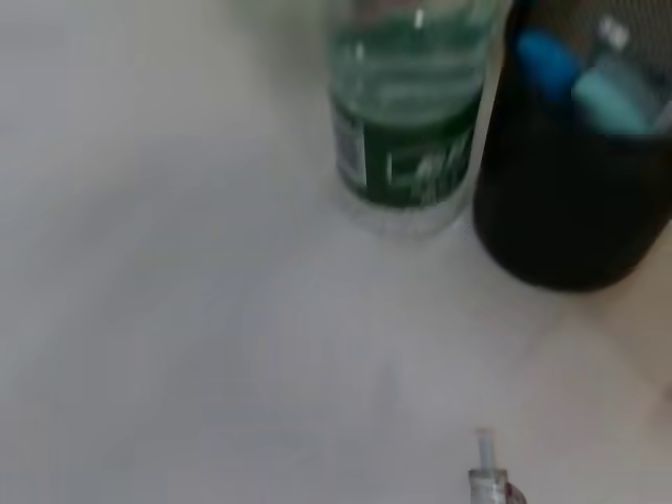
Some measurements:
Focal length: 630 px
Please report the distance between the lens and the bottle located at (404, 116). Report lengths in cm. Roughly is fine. 23
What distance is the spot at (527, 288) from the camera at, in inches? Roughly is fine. 11
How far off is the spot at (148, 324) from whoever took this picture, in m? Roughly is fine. 0.28
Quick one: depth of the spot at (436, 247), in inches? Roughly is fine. 11
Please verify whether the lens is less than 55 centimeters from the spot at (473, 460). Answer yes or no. Yes
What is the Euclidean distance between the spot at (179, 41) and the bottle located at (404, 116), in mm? 179
